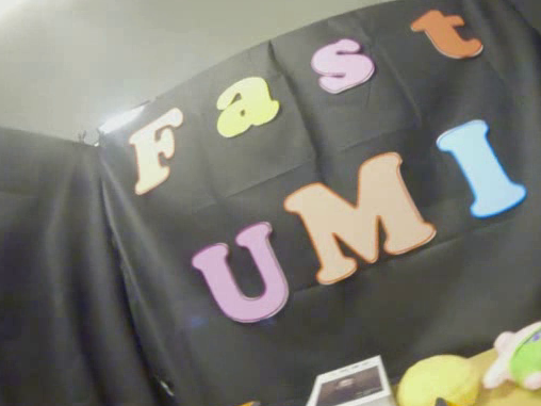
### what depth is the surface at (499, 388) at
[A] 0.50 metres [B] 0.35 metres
A

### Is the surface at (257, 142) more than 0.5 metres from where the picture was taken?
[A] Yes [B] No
A

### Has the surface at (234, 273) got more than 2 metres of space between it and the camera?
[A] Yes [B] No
B

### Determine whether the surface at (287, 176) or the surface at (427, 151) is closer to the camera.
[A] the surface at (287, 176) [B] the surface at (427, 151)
B

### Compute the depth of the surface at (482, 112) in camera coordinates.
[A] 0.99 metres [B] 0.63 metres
A

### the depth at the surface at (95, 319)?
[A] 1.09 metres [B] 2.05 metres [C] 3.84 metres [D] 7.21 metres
A

